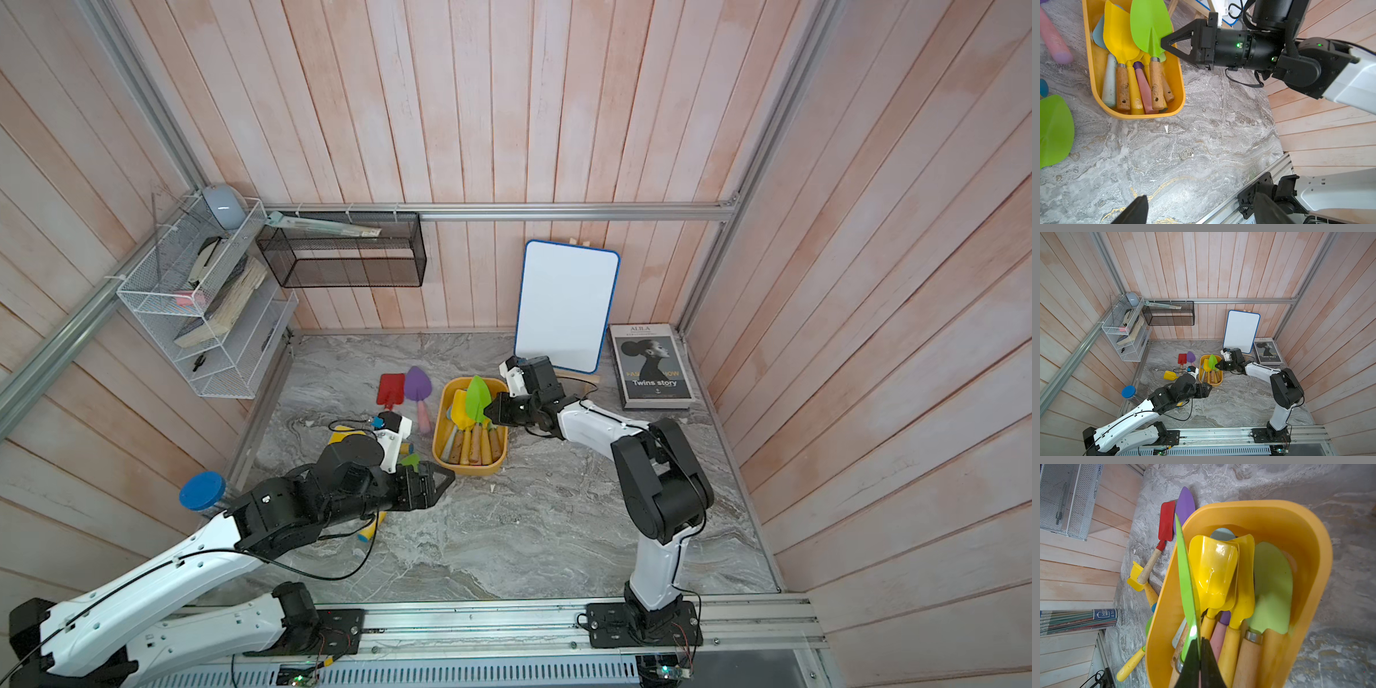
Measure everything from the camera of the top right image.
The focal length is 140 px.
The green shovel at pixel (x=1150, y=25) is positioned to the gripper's left.
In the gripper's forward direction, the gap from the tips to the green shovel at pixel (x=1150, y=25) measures 22 centimetres.
